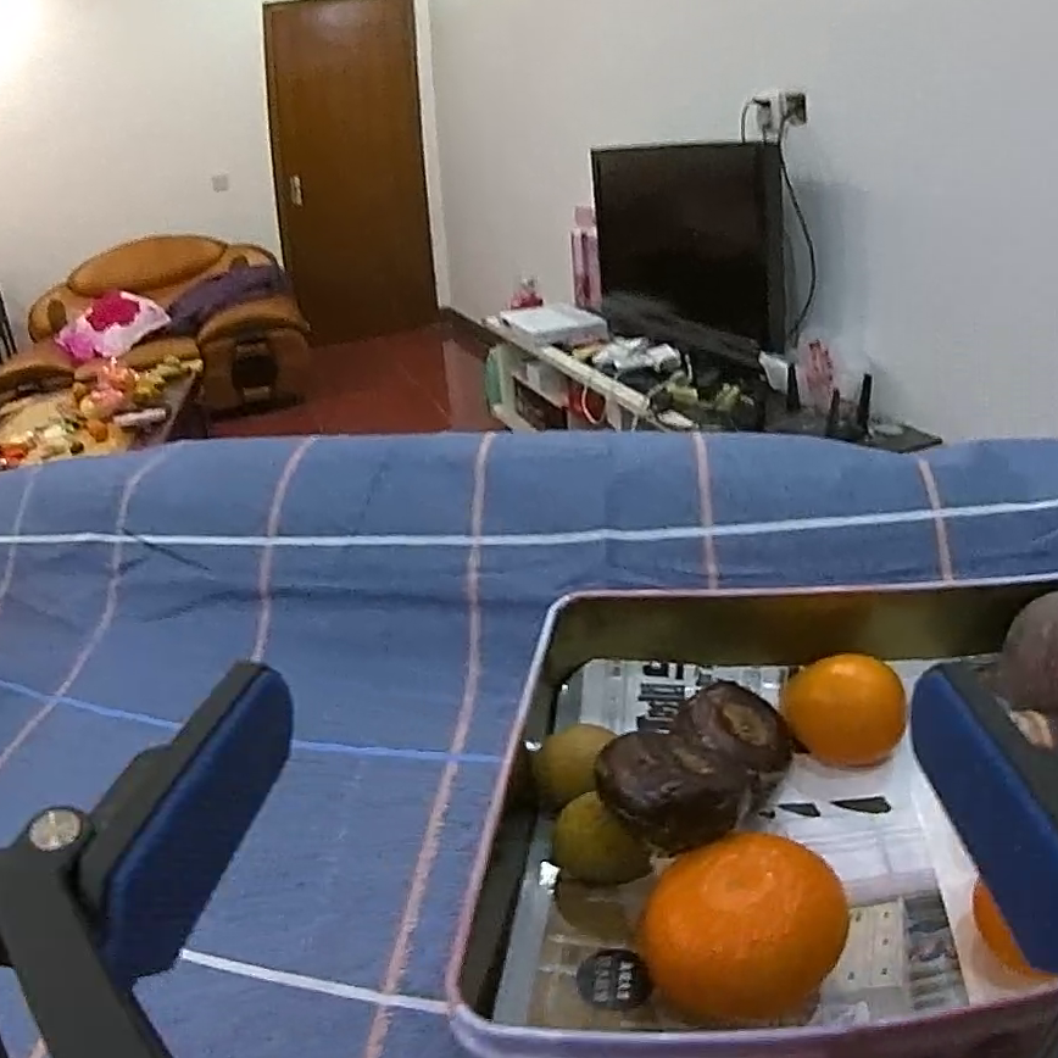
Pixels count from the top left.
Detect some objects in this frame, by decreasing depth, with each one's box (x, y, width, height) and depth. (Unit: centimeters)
- pink floral pillow: [55, 290, 114, 72], 290.2 cm
- white tv stand: [483, 316, 214, 115], 217.8 cm
- black flat-screen television: [592, 143, 195, 223], 171.3 cm
- orange fruit: [780, 653, 127, 115], 21.0 cm
- dark brown dried mushroom: [673, 680, 121, 114], 20.5 cm
- green round fruit: [531, 723, 83, 86], 19.8 cm
- green round fruit: [552, 791, 98, 94], 17.7 cm
- dark brown dried mushroom: [595, 731, 158, 122], 16.0 cm
- orange fruit: [973, 880, 80, 100], 13.6 cm
- orange fruit: [635, 833, 215, 190], 13.4 cm

